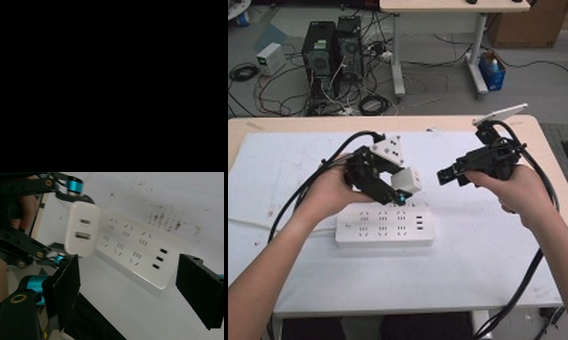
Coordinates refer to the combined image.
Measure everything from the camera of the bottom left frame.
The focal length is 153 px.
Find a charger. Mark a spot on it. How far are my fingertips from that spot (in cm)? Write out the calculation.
Where the fingertips would meet: at (124, 264), depth ≈ 11.2 cm
Charger: at (80, 233), depth ≈ 13.5 cm
Ahead = object depth - fingertip depth = 13.5 - 11.2 = 2.3 cm
Right of the fingertips ≈ -3.7 cm
Down from the fingertips ≈ -2.7 cm
Straight-line distance = √(ahead² + right² + down²) = √(2.3² + (-3.7)² + (-2.7)²) = 5.1 cm
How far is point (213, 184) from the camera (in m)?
0.237
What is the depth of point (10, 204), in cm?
15.2
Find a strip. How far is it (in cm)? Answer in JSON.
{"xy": [143, 256], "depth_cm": 26.7}
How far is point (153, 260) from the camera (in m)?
0.254
